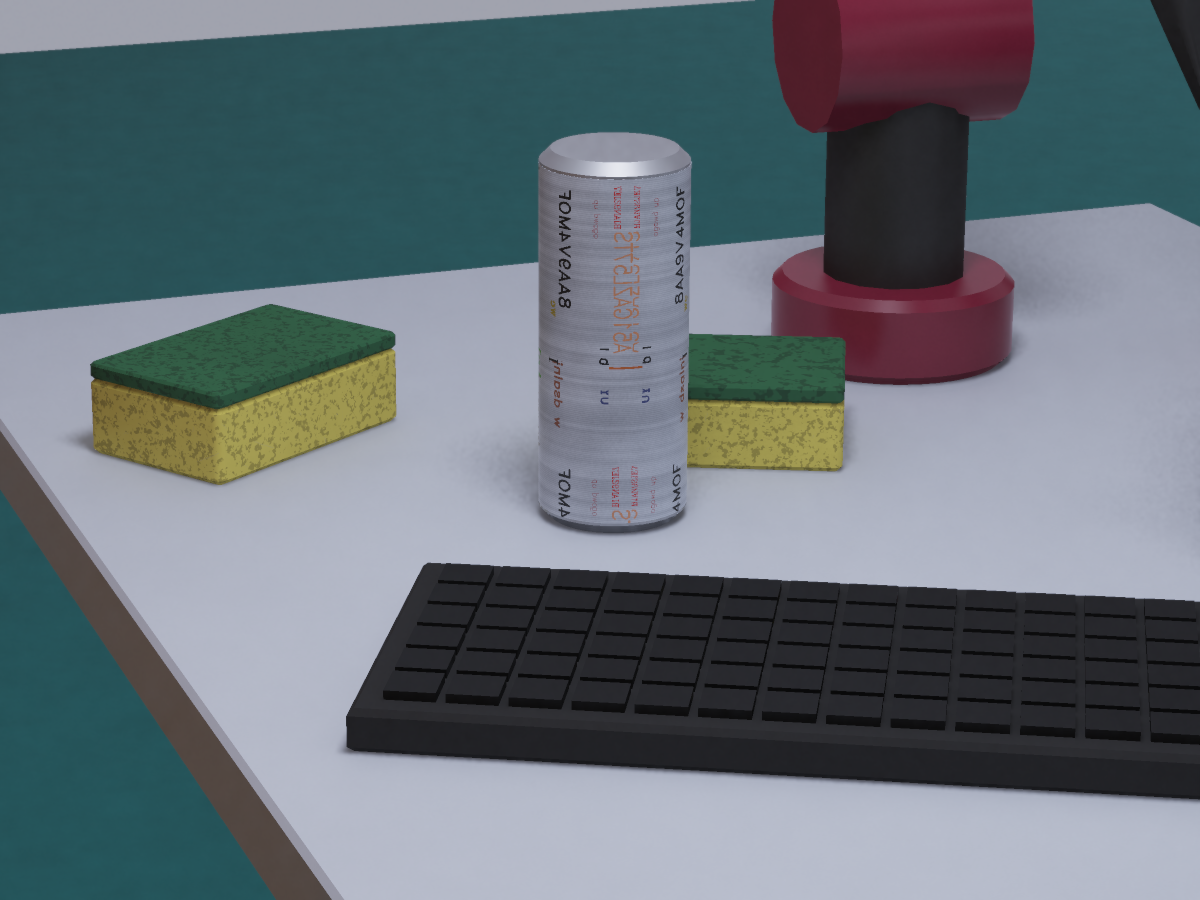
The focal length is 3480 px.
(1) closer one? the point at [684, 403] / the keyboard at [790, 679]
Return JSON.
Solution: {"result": "keyboard at [790, 679]"}
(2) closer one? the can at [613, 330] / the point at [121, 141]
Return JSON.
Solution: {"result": "can at [613, 330]"}
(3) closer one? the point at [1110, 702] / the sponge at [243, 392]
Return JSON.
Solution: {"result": "point at [1110, 702]"}
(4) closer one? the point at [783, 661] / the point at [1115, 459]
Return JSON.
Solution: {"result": "point at [783, 661]"}
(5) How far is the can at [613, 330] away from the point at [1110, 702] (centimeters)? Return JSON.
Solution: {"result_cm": 24.8}
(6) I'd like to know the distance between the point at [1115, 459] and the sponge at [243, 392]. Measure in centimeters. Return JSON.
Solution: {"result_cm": 32.7}
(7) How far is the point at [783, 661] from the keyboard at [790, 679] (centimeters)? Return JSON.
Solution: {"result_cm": 1.5}
